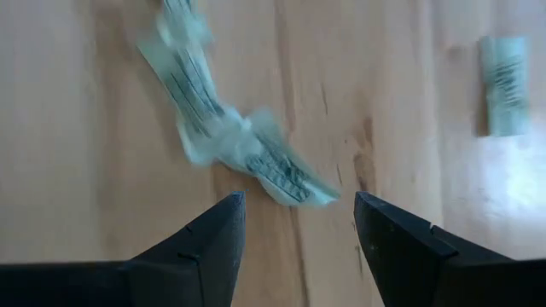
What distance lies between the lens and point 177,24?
121 mm

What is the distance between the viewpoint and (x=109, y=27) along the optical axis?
0.386 ft

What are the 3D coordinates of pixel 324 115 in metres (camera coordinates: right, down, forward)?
(0.025, -0.020, 0.144)

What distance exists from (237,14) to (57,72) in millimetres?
81

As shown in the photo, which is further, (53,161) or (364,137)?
(364,137)

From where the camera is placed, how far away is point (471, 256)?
0.059m

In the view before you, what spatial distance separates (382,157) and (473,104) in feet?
0.234

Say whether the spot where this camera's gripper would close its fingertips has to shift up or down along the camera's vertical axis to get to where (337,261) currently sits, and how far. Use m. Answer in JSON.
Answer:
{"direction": "down", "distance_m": 0.040}

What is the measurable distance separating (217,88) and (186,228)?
7.6 cm

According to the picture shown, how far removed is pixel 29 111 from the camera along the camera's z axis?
112mm

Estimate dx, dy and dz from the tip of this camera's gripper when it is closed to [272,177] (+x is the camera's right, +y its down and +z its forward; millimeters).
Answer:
(-13, -7, 25)

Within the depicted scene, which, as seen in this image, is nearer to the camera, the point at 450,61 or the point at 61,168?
the point at 61,168

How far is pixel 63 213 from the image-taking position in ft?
0.381

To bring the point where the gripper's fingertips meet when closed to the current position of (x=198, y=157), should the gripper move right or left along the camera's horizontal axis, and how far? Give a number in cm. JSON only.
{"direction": "left", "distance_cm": 4.6}

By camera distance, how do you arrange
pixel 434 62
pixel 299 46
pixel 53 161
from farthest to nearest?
pixel 434 62
pixel 299 46
pixel 53 161

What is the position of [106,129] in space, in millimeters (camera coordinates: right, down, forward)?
(-74, -11, 119)

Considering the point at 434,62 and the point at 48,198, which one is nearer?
the point at 48,198

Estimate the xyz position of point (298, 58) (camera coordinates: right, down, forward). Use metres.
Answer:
(0.011, -0.048, 0.139)

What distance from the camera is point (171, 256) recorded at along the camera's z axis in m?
0.060

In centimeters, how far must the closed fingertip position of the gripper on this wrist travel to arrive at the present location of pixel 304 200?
2.4

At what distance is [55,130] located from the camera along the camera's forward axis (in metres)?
0.114

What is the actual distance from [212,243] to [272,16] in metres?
0.113

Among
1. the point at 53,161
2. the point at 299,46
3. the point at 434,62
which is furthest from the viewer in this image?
the point at 434,62

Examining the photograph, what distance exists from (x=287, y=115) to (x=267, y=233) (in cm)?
6.0

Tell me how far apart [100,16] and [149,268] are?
0.121 metres

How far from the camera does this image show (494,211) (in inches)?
6.94

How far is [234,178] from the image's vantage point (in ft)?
0.439
